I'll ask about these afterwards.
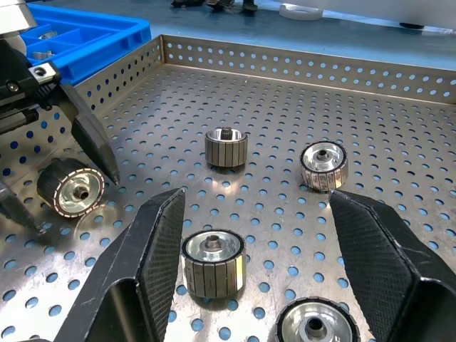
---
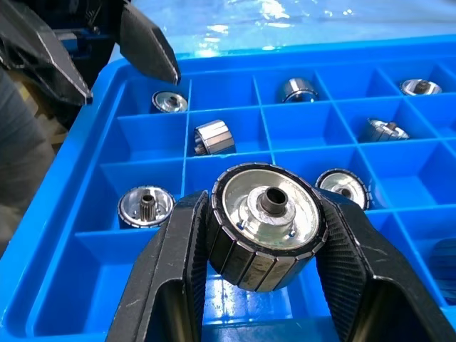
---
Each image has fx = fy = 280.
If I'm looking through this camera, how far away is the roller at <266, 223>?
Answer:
about 3.0 inches
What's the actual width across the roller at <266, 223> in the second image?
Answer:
about 1.3 inches
